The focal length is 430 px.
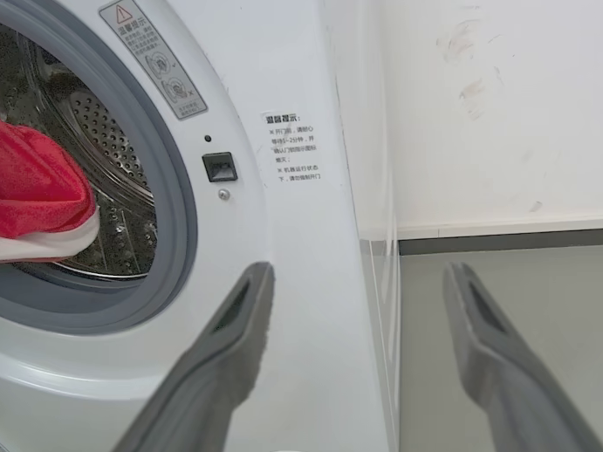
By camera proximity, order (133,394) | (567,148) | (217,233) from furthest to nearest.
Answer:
1. (567,148)
2. (133,394)
3. (217,233)

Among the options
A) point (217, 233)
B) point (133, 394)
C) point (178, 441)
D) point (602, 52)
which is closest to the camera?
point (178, 441)

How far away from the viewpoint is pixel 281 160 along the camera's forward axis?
0.304m

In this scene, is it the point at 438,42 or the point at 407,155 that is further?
the point at 407,155

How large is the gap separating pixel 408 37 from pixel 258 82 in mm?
617

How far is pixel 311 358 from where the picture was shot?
1.319 feet

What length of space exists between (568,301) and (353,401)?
1.935 ft

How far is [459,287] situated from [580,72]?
0.853 meters

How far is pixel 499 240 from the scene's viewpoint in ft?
3.110

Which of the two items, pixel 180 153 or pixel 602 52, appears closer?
pixel 180 153

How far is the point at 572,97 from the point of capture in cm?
76.5

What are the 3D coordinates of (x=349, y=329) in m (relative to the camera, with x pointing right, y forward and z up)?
(0.042, 0.374, -0.092)

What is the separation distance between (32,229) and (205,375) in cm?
33.5

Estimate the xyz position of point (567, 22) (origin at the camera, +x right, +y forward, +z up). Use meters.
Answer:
(0.462, 0.706, 0.357)

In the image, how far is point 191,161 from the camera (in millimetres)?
344

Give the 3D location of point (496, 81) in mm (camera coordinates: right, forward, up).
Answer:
(370, 790, 277)

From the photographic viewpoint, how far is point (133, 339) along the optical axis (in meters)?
0.470

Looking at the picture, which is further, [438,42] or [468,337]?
[438,42]

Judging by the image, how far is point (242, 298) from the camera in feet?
0.326

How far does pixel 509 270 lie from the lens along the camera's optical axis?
895mm

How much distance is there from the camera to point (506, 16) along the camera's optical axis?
0.731 m

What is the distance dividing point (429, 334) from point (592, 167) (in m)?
0.482

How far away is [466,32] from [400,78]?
0.468 ft
